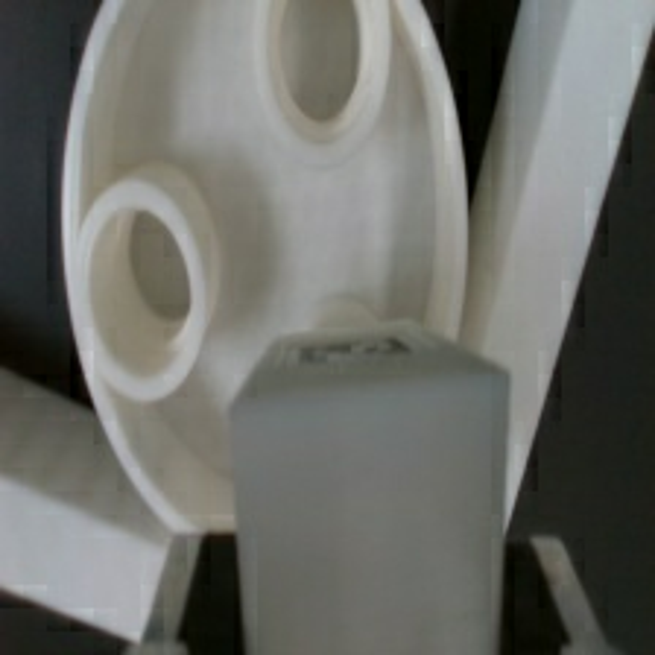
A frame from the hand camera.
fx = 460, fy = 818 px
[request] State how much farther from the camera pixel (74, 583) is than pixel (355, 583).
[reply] ~2.6 in.
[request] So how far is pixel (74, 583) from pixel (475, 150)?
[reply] ~5.5 in.
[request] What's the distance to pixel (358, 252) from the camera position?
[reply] ~5.6 in.
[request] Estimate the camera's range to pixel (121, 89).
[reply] ~4.9 in.
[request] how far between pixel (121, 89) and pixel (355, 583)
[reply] ~4.0 in.
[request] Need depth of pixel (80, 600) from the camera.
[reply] ~5.3 in.
